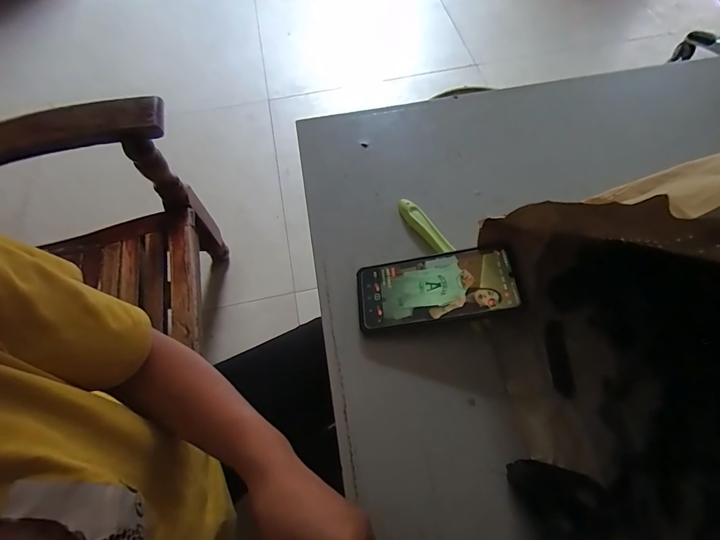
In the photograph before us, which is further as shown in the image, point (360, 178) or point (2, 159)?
point (2, 159)

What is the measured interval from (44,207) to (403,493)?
915mm

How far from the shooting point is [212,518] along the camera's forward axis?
40.8cm

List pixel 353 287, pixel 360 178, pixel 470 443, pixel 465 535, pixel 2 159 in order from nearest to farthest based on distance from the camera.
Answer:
1. pixel 465 535
2. pixel 470 443
3. pixel 353 287
4. pixel 360 178
5. pixel 2 159

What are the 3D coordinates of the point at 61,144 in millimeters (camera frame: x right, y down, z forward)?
(-491, -206, 641)

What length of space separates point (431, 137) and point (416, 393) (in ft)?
1.159

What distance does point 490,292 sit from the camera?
399mm

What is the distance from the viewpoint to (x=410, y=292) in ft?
1.380

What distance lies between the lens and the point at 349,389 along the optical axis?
1.306 ft

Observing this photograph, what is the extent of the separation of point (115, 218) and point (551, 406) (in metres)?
0.915

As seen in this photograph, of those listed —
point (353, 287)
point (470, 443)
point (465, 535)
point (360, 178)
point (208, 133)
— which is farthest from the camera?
point (208, 133)

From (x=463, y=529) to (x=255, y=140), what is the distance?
57.44 inches

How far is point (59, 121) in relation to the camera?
65.9cm

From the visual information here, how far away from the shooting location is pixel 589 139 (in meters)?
0.525

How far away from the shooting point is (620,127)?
53.6 cm

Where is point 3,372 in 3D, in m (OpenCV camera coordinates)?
(-0.197, 0.057, 0.215)

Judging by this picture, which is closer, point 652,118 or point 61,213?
point 652,118

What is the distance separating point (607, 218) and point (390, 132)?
359 mm

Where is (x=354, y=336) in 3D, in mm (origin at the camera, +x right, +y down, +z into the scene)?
(-6, 71, 420)

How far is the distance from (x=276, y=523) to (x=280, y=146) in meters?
1.189

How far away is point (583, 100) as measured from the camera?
0.542 metres

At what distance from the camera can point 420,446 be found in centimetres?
37.3
